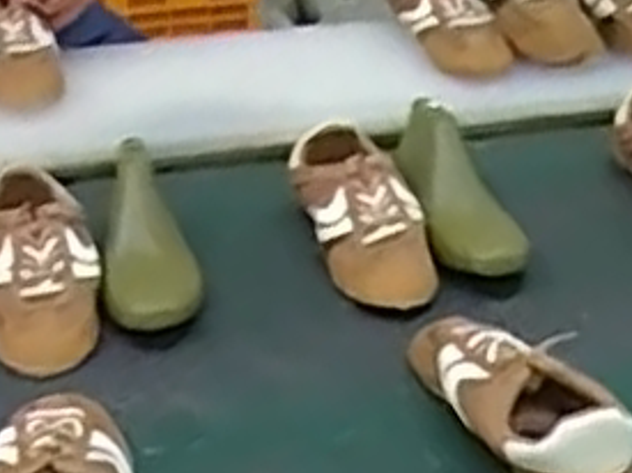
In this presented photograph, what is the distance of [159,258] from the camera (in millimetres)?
1137

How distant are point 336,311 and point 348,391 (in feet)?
0.35

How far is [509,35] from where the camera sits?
1.46 m

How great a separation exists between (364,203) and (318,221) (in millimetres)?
42

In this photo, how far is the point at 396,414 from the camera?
3.342ft

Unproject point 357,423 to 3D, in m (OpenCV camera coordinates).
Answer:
(0.029, 0.133, 1.011)

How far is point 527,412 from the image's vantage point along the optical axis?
95.8 cm

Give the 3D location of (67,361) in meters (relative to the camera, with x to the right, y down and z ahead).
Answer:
(-0.187, 0.094, 1.057)

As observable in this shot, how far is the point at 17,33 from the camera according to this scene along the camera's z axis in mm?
1416

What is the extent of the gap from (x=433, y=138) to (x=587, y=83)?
24.5 cm

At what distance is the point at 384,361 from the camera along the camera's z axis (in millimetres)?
1076

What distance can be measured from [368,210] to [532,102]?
1.013ft

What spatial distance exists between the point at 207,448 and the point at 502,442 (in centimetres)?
20.5

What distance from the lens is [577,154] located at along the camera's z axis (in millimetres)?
1358

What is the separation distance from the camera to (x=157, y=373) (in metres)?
1.06

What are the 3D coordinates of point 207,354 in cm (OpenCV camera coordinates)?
(-8.4, 9.1, 109.0)

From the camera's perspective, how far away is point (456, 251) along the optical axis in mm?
1164
